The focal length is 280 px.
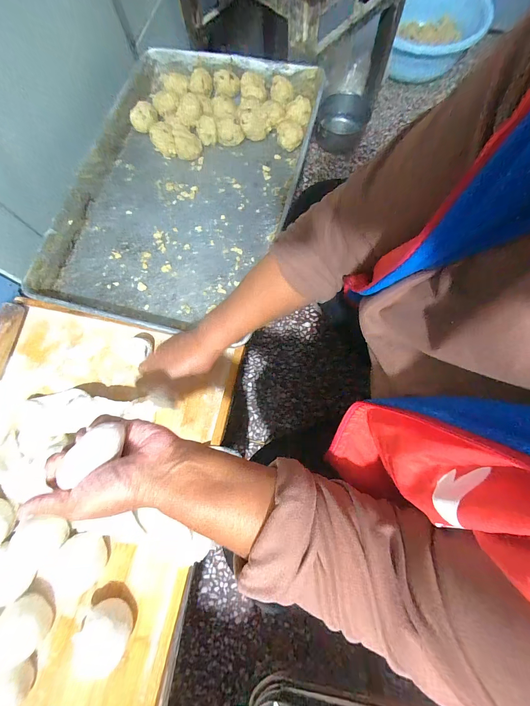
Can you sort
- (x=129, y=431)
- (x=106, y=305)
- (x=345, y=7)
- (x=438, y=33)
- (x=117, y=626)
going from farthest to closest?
(x=438, y=33) → (x=345, y=7) → (x=106, y=305) → (x=117, y=626) → (x=129, y=431)

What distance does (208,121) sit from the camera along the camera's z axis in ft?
1.813

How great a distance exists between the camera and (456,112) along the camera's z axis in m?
0.195

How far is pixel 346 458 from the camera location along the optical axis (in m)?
0.286

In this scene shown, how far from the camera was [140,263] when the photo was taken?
518 mm

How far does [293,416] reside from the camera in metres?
0.696

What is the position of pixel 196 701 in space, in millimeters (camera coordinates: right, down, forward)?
(-139, 705, 569)

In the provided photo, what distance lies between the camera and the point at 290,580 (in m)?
0.198

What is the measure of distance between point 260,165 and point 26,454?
639 mm

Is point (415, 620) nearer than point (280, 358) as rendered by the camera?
Yes

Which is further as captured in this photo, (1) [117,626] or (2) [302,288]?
(1) [117,626]

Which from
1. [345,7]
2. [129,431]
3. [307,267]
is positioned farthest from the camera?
[345,7]

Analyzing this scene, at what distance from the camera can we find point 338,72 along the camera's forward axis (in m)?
0.814

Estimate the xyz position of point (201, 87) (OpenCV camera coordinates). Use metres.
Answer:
(-0.129, -0.538, 0.570)

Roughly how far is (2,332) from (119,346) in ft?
0.633

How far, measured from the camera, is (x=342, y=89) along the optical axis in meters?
0.878

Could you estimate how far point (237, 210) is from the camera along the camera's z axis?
533 millimetres

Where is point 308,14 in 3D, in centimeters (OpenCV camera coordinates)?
(7.7, -59.7, 49.6)

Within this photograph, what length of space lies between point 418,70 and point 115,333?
47.97 inches

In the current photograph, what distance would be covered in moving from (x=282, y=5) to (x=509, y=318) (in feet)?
2.478

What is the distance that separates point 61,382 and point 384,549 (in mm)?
520

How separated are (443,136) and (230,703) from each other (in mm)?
939

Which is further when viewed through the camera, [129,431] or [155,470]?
[129,431]
